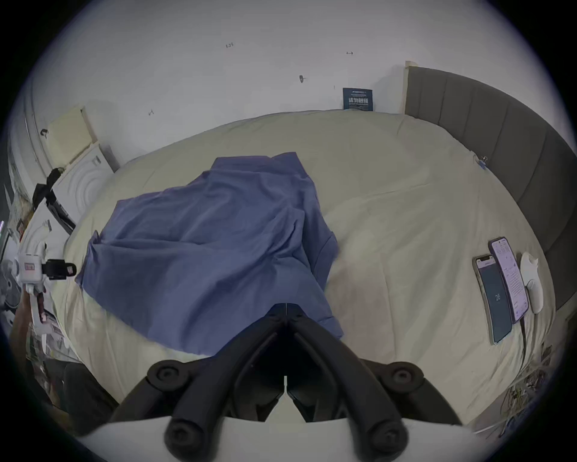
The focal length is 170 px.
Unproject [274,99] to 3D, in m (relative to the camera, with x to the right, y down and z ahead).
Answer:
(-0.077, -0.711, 0.739)

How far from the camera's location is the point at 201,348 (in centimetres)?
15.4

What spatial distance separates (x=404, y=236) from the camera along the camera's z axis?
0.665ft

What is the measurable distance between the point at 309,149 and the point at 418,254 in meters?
0.331

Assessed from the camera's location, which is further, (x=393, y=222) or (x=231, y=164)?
(x=231, y=164)

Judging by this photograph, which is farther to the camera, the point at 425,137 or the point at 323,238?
the point at 425,137

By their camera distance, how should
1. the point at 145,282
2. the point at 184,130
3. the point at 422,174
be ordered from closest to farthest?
the point at 145,282
the point at 422,174
the point at 184,130

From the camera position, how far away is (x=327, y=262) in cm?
19.7

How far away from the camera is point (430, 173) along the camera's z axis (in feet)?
0.882

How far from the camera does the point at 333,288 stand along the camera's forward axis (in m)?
0.179

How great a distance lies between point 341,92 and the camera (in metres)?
0.695

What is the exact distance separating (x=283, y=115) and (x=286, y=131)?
0.931 ft

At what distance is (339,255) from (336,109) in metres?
0.929

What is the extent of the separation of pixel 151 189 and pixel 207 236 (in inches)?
14.52

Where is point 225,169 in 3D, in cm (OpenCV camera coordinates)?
(-11.3, -11.2, 28.2)

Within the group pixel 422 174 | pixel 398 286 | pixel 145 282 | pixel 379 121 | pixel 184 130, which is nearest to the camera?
pixel 398 286

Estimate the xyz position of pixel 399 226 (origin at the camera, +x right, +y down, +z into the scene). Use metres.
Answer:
(0.160, -0.006, 0.213)

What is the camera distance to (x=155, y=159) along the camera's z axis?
650 millimetres

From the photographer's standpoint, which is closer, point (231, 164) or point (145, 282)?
point (145, 282)

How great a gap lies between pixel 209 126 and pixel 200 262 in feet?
3.218

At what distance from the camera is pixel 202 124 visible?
0.819 m

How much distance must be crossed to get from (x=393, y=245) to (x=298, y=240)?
12.7 cm

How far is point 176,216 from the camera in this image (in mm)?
280
